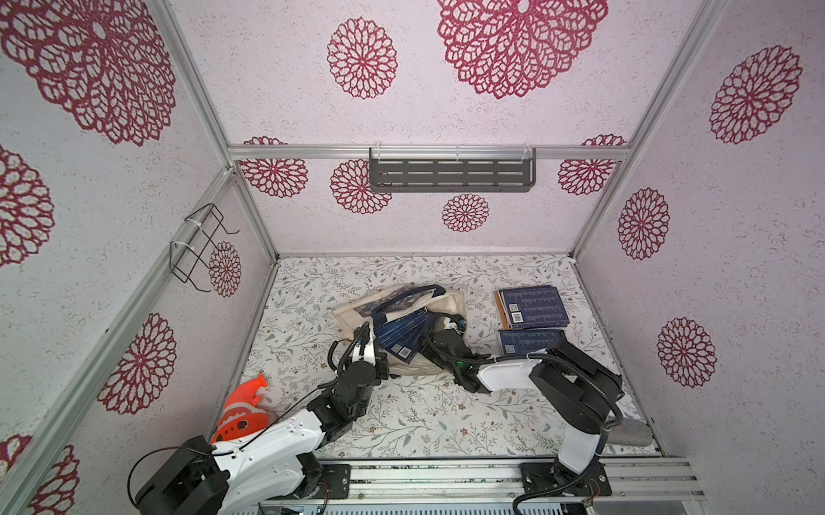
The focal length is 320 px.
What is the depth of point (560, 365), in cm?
55.6
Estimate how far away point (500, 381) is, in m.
0.64
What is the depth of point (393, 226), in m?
1.18
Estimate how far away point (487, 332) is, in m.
1.02
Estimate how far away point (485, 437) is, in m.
0.82
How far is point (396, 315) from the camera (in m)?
0.82
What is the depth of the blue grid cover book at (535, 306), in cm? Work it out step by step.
Edges: (506, 308), (564, 305)
Actual size ≈ 18.9 cm
Apparent size = √((564 - 506)² + (308 - 305)²) = 58 px
Distance from the camera = focal length · actual size / apparent size = 320 · 18.9 / 58 = 104.3 cm
